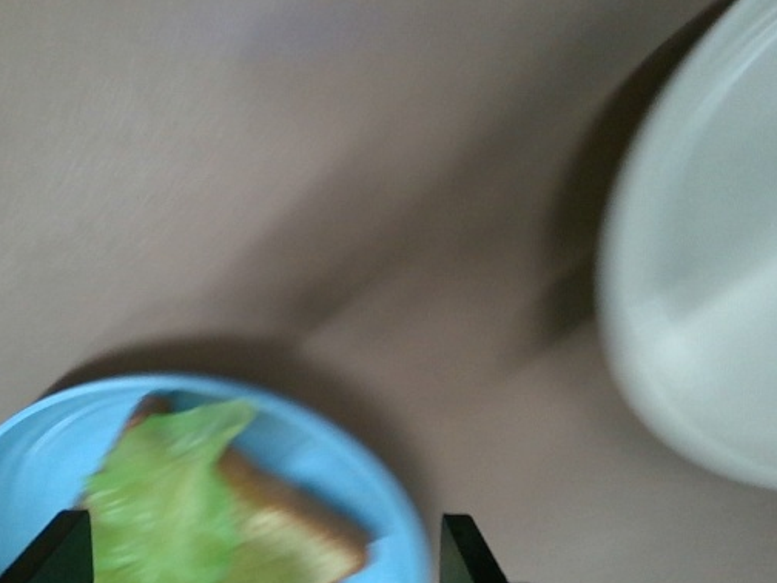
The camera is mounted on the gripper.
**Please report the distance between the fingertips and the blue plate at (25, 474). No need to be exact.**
13 centimeters.

